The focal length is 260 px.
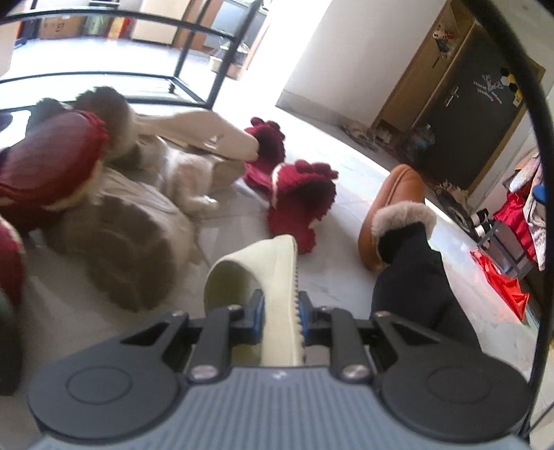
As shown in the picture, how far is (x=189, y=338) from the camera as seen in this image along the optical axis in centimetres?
8.7

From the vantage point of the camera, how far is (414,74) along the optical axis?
1628mm

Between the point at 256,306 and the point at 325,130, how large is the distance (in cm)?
134.9

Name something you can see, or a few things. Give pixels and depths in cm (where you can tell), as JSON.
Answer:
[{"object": "brown fur-lined slipper", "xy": [398, 208], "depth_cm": 42.4}, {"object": "black trouser leg", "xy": [416, 277], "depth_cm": 32.4}, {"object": "grey-brown furry slipper", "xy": [128, 238], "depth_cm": 17.5}, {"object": "cream slipper", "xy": [273, 277]}]

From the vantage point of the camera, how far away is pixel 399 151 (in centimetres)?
240.4

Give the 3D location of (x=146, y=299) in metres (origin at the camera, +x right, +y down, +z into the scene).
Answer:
(-0.105, 0.051, 0.182)

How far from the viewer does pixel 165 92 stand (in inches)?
28.22

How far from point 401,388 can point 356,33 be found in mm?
1597

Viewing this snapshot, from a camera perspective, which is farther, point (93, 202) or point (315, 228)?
point (315, 228)

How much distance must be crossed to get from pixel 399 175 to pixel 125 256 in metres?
0.526

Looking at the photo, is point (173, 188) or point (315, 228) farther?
point (315, 228)

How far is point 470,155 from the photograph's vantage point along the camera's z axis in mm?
2026

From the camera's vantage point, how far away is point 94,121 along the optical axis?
0.589 feet

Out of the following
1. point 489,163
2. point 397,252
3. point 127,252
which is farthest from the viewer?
point 489,163

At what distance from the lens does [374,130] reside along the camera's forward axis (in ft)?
6.219

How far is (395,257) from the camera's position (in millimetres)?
399

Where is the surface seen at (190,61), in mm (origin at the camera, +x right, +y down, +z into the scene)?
(-640, -1266, 1470)

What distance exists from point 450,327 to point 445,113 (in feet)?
9.355
